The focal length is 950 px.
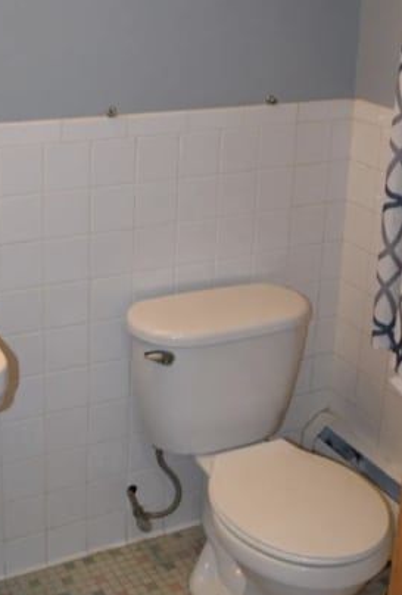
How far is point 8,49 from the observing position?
2.05 metres

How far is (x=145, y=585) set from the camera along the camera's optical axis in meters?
2.55

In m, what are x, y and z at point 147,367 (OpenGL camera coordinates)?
(-0.13, -0.17, -2.33)

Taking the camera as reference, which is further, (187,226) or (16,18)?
(187,226)

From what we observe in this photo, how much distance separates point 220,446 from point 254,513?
305 millimetres

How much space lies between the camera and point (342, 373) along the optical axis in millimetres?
2769

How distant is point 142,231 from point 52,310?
0.29 m

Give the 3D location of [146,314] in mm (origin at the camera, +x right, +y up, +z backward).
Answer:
(-132, -39, -2321)

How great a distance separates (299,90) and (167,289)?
62 centimetres

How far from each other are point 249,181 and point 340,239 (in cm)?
36

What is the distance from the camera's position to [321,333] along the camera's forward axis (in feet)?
8.99

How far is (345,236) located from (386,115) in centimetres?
38

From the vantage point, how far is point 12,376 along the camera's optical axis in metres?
2.33

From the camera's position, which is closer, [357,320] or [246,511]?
[246,511]

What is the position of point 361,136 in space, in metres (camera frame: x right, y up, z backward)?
(0.43, 0.43, -2.52)

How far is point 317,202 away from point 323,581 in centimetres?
98

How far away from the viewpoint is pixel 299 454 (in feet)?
7.83

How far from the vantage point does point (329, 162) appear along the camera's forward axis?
2.55 m

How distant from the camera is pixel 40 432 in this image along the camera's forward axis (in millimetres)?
2423

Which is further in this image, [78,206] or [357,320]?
[357,320]

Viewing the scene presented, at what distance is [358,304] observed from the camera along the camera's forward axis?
8.68ft
